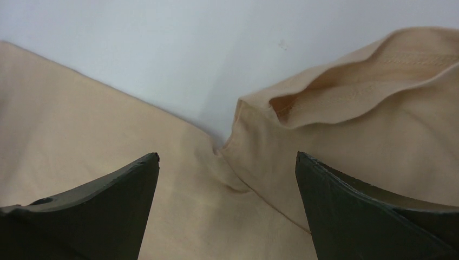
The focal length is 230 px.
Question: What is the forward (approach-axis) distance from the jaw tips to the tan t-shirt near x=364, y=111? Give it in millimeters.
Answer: It's 28 mm.

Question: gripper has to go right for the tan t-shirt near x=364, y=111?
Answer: Yes.

